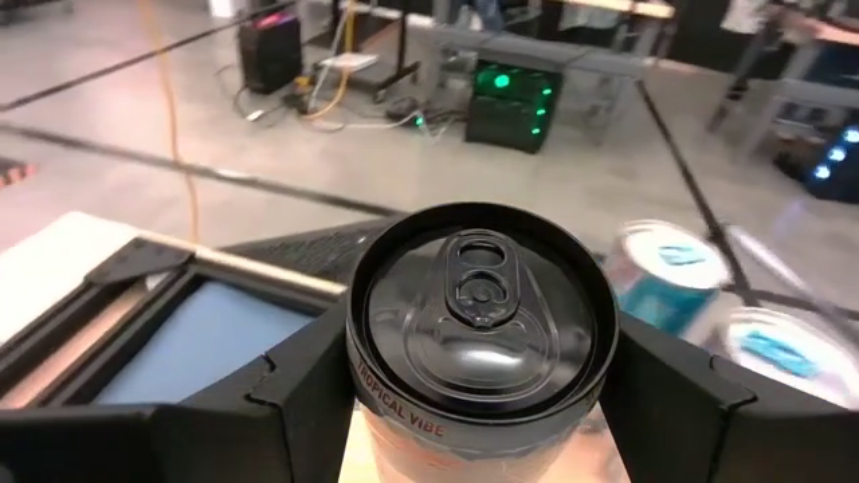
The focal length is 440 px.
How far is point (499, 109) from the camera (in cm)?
228.0
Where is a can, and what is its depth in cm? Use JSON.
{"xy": [478, 362], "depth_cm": 8.5}
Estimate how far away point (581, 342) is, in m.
0.09
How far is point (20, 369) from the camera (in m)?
0.29
